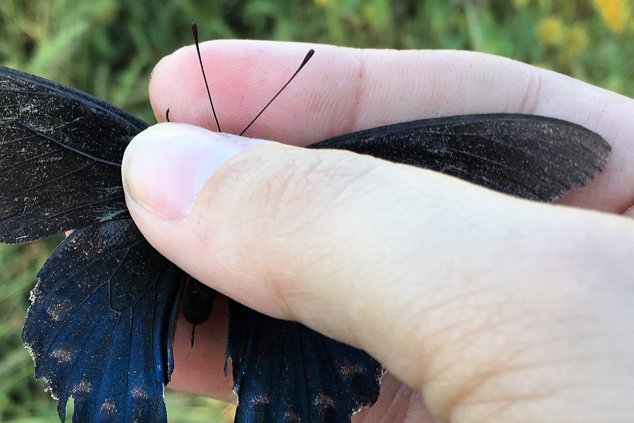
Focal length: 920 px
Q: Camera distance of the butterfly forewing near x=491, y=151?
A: Close to 0.113 m.
